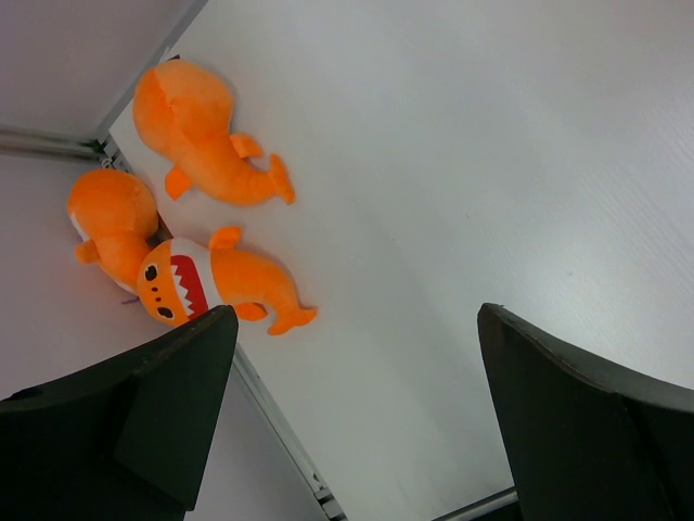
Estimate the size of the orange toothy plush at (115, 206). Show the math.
Actual size ≈ 12.8 cm
Edges: (95, 262), (128, 174)
Apparent size = sqrt((128 - 95)^2 + (262 - 174)^2) = 94 px
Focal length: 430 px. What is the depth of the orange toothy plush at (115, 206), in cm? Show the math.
Depth = focal length * actual size / apparent size = 430 * 12.8 / 94 = 58.6 cm
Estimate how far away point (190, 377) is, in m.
0.11
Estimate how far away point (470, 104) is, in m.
0.44
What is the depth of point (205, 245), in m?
0.59
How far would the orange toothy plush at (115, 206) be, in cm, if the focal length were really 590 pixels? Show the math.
Depth = focal length * actual size / apparent size = 590 * 12.8 / 94 = 80.3 cm
